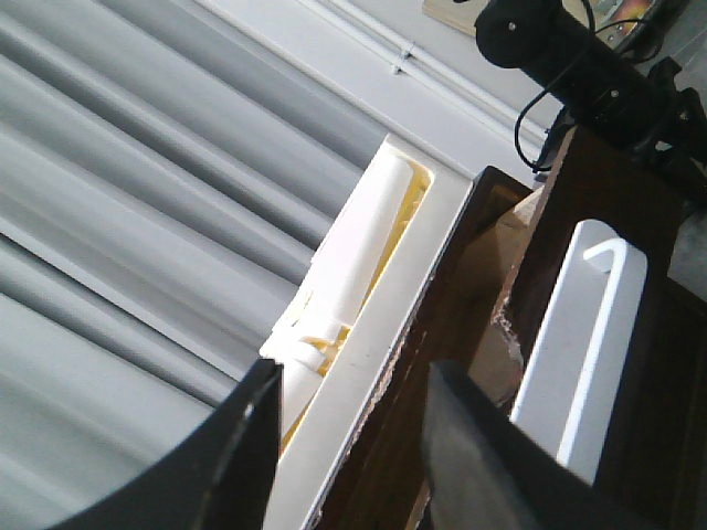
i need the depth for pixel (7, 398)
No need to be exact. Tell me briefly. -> About 748 millimetres.
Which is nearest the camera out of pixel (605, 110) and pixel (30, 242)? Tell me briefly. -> Pixel (605, 110), I think.
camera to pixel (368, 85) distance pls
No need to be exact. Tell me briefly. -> Around 1184 millimetres.
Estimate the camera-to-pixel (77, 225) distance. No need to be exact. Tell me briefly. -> I'd estimate 864 millimetres.
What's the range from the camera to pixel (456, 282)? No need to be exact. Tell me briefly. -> Roughly 365 millimetres.
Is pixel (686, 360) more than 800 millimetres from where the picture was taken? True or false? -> false
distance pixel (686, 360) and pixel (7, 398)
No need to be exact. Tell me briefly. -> Close to 803 millimetres.
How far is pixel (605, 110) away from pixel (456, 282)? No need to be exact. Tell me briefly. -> ~218 millimetres
